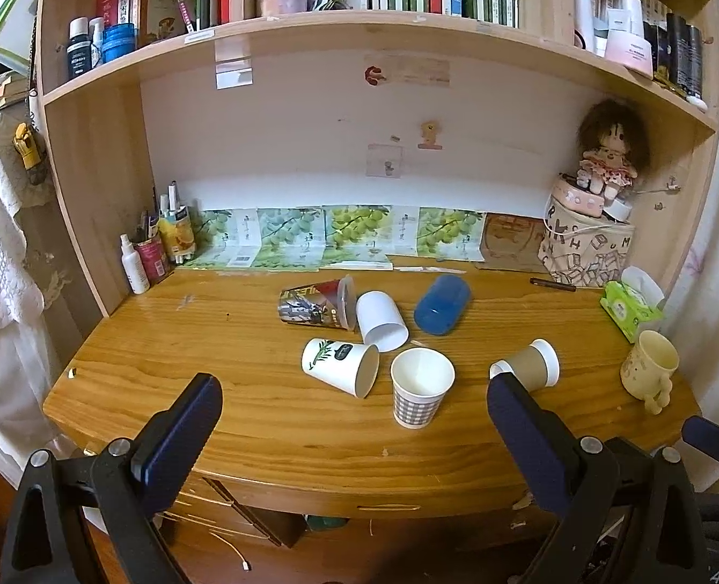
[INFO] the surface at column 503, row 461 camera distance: 340 millimetres
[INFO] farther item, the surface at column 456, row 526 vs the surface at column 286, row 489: The surface at column 456, row 526
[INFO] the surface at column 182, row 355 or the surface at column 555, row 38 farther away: The surface at column 182, row 355
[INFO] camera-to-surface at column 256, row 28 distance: 267 millimetres
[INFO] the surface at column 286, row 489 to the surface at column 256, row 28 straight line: 525 millimetres
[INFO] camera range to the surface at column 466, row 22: 257 millimetres
